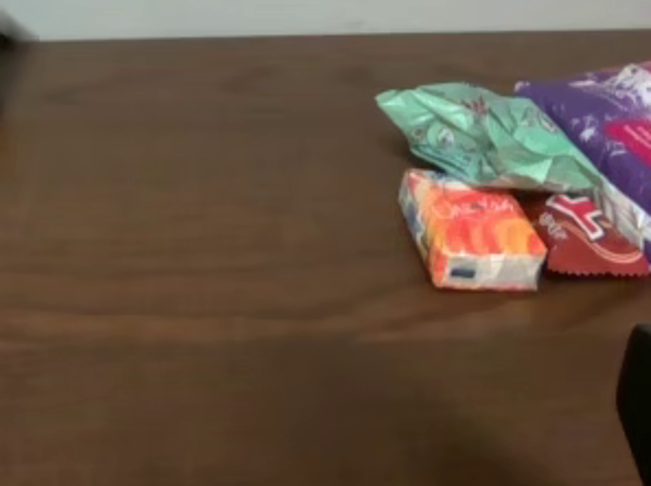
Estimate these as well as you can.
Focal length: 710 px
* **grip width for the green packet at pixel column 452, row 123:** 46 millimeters.
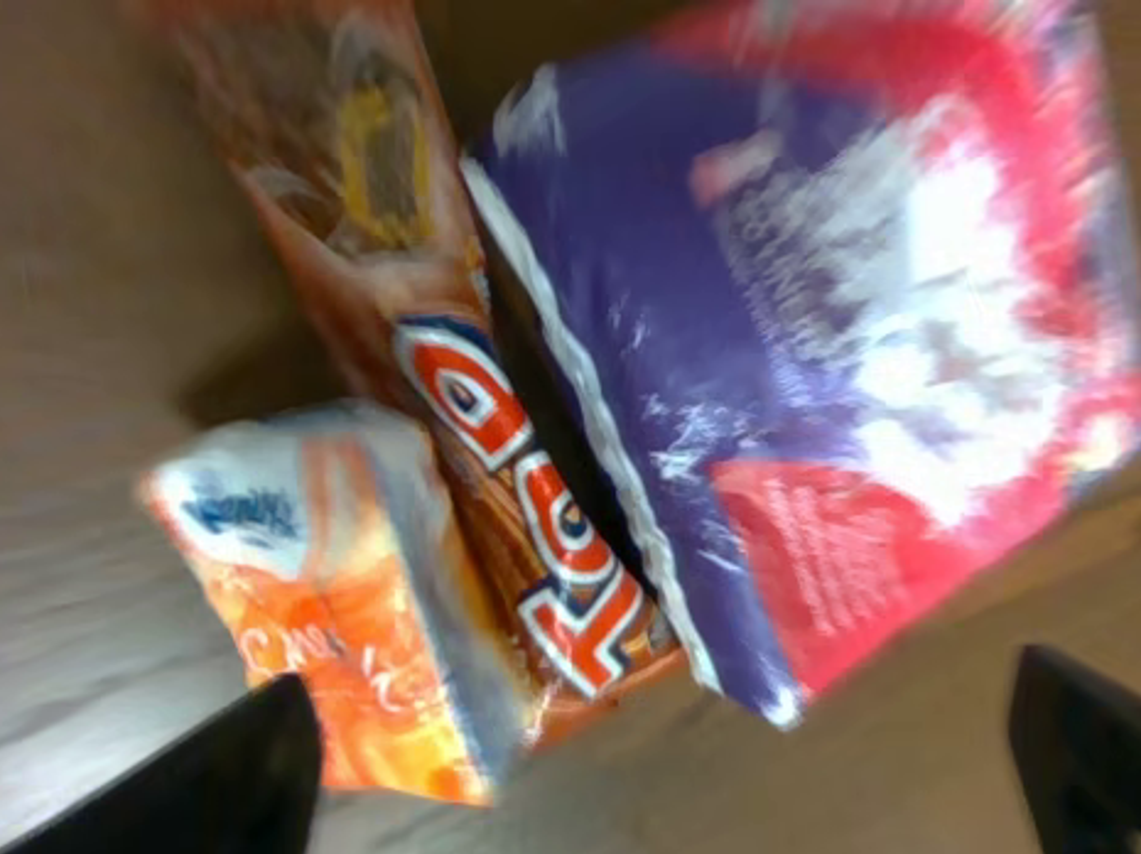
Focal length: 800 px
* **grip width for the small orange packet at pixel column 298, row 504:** 46 millimeters.
